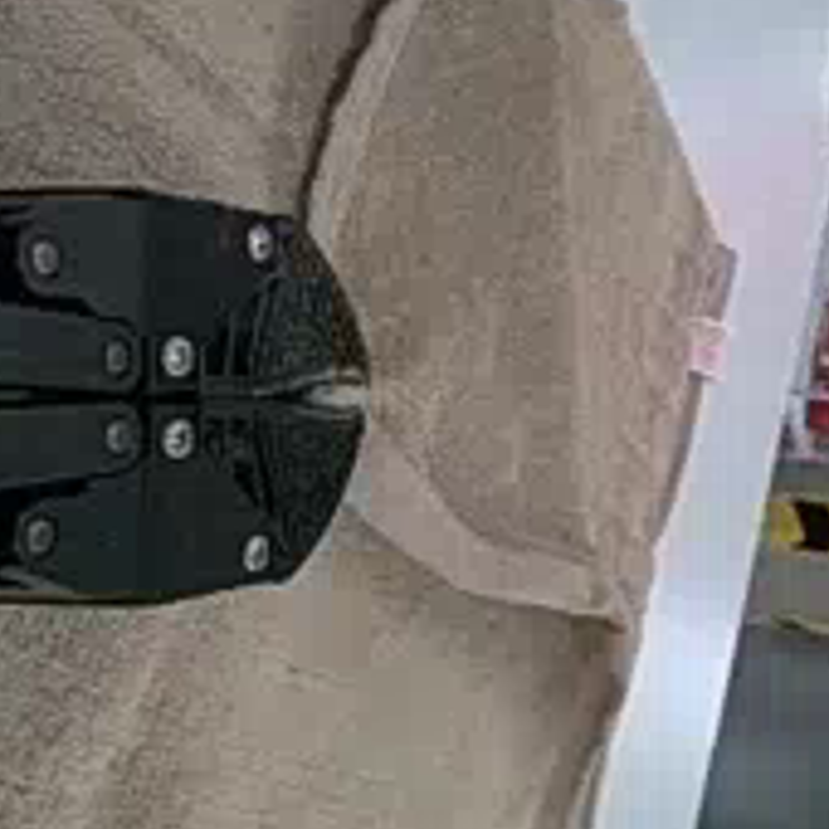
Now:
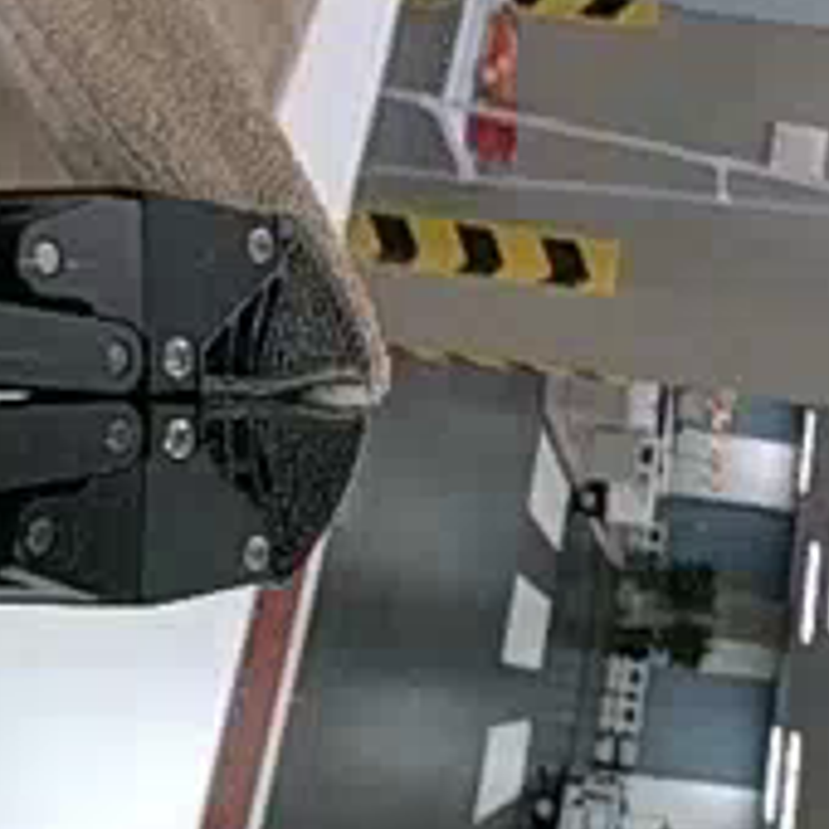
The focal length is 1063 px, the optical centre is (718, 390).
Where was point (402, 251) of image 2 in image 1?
hidden
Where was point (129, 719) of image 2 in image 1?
out of view
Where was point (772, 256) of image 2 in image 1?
out of view
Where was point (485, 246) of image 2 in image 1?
[822, 522]
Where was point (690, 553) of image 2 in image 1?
out of view
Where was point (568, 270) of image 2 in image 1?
out of view
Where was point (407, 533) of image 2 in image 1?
[734, 801]
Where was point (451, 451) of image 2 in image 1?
[777, 711]
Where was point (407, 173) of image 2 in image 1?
hidden
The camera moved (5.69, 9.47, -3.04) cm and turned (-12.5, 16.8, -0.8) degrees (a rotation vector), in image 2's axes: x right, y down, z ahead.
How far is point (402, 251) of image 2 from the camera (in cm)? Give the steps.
In image 1: hidden, so can't triangulate
Estimated depth ≈ 231.2 cm
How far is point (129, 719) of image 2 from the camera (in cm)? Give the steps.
In image 1: out of view, so can't triangulate
Estimated depth ≈ 45.4 cm
